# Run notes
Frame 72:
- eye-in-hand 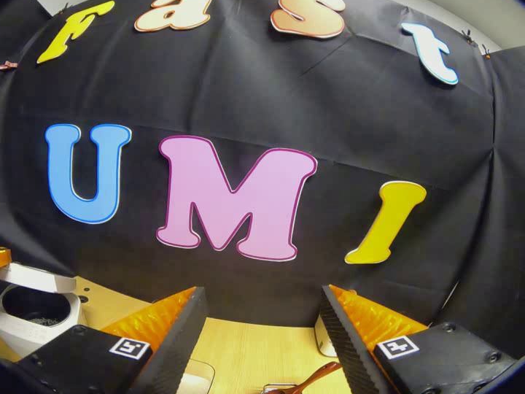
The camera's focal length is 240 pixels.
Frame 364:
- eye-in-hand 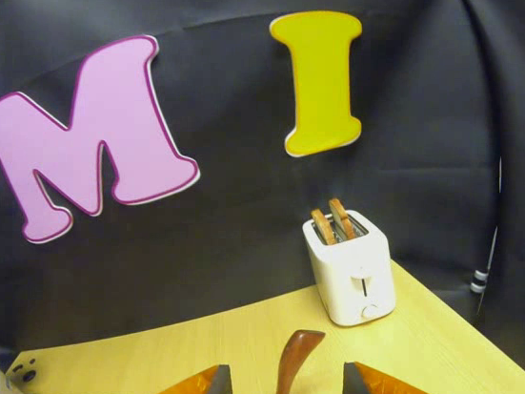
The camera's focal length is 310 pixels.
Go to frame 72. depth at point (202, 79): 45.9 centimetres.
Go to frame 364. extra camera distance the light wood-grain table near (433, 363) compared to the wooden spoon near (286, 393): 7.9 centimetres.
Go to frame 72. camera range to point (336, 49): 46.7 centimetres.
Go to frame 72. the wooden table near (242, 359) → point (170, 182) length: 56.0 centimetres.
